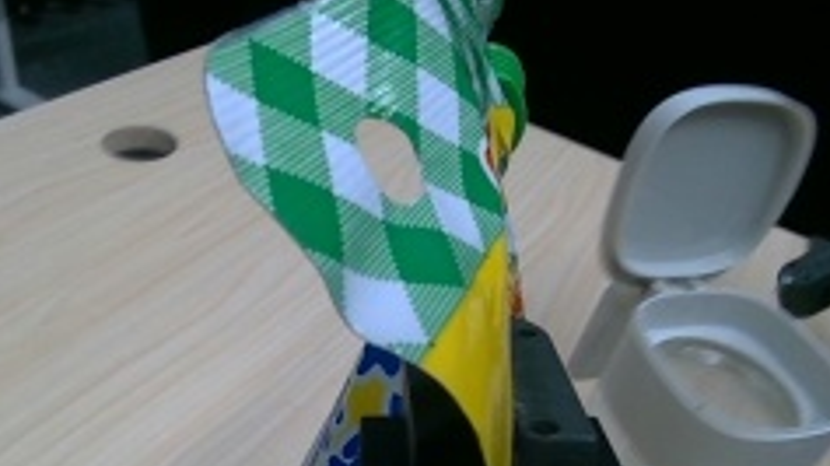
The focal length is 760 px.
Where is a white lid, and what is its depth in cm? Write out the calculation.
Pixel: (726, 138)
Opposite edges: (656, 278), (752, 87)
Apparent size = √((752 − 656)² + (278 − 87)²) = 214 px
True size ≈ 7.9 cm
Depth = focal length × true size / apparent size = 760 × 7.9 / 214 = 28.1 cm
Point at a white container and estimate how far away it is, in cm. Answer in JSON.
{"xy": [684, 327], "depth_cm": 30.7}
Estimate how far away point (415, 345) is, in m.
0.07
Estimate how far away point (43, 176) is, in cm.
46.7
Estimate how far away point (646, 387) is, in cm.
26.9
